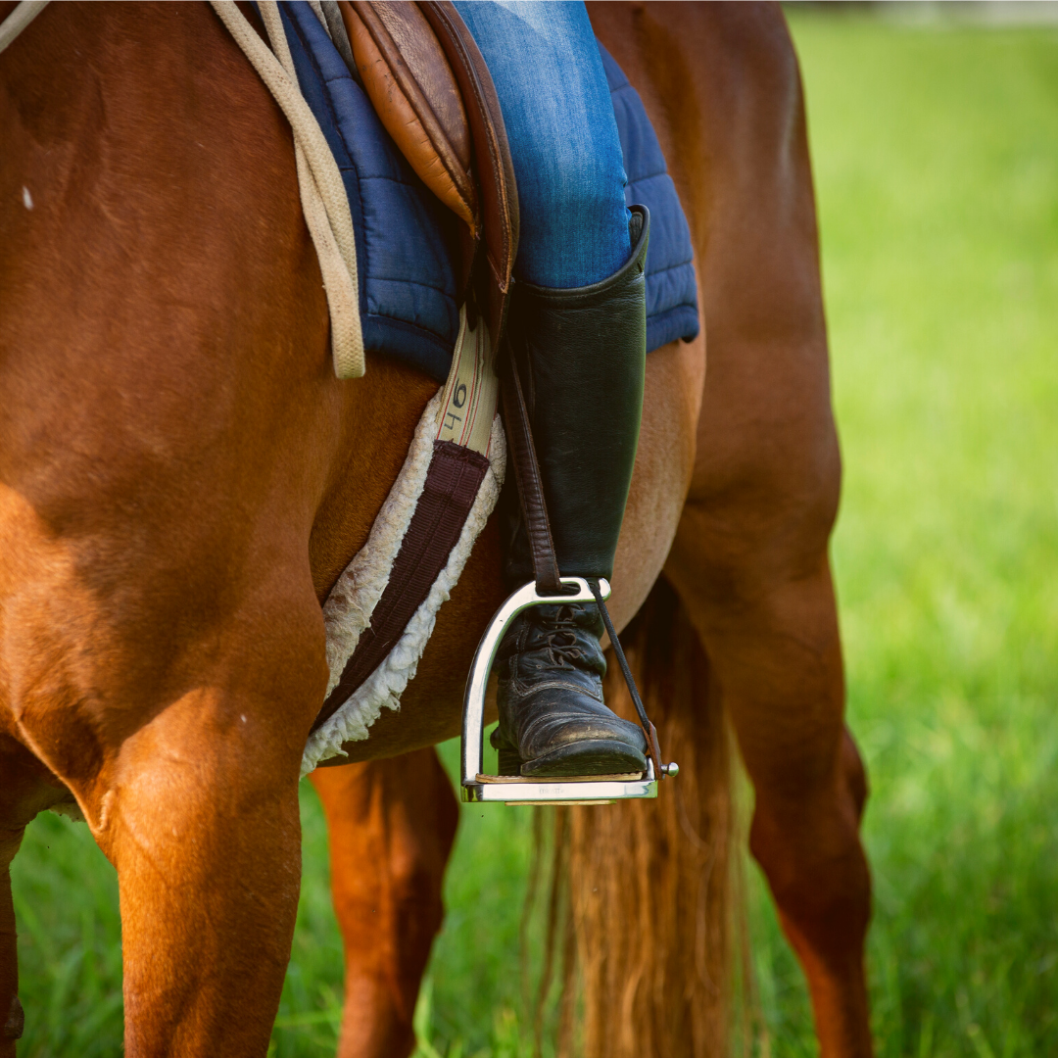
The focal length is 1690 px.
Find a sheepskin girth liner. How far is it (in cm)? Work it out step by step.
Pixel: (412, 552)
Endpoints: (305, 774), (486, 329)
Size in pixels = sqrt((486 - 305)^2 + (774 - 329)^2) = 480 px
Physical size ≈ 34.6 cm
Distance = focal length * physical size / size in pixels = 1690 * 34.6 / 480 = 121.8 cm
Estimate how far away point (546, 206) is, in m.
1.24
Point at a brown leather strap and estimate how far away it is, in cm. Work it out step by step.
Pixel: (528, 478)
Endpoints: (504, 343), (550, 593)
Size in pixels = sqrt((550 - 504)^2 + (593 - 343)^2) = 254 px
Physical size ≈ 19.0 cm
Distance = focal length * physical size / size in pixels = 1690 * 19.0 / 254 = 126.4 cm
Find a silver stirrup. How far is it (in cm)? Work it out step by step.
Pixel: (476, 725)
Endpoints: (500, 608), (558, 803)
Size in pixels = sqrt((558 - 500)^2 + (803 - 608)^2) = 203 px
Physical size ≈ 14.7 cm
Distance = focal length * physical size / size in pixels = 1690 * 14.7 / 203 = 122.4 cm
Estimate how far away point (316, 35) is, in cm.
120.0
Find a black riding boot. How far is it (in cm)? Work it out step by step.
Pixel: (581, 515)
Endpoints: (555, 774), (636, 211)
Size in pixels = sqrt((636 - 555)^2 + (774 - 211)^2) = 569 px
Physical size ≈ 43.3 cm
Distance = focal length * physical size / size in pixels = 1690 * 43.3 / 569 = 128.6 cm
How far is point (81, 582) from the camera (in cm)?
102.8
